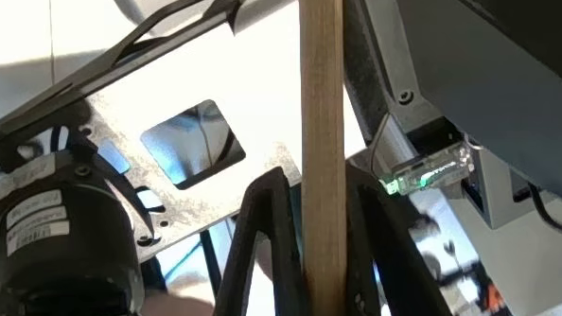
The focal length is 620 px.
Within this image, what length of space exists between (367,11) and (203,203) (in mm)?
171

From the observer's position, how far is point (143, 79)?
0.37 metres

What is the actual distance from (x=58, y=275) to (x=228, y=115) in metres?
0.15

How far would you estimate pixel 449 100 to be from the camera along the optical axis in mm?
385

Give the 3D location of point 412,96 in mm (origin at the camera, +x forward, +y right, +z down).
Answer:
(439, 90, -42)

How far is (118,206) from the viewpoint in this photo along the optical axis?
386 mm

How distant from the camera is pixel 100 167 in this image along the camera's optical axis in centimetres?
38.2

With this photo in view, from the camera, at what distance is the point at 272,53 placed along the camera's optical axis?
37.2 cm

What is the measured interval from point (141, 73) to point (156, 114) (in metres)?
0.03

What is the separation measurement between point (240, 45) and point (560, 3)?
170mm

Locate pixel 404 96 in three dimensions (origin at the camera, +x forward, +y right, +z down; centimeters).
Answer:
(44.1, 8.5, -4.3)

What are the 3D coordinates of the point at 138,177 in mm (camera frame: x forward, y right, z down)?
(408, -96, 13)

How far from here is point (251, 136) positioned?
0.41 m

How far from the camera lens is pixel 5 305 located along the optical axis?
0.33 metres

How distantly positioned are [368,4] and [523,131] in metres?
0.13

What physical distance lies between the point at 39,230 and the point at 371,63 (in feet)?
0.77

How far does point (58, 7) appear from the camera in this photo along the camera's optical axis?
3.581ft

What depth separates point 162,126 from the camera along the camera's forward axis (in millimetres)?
398
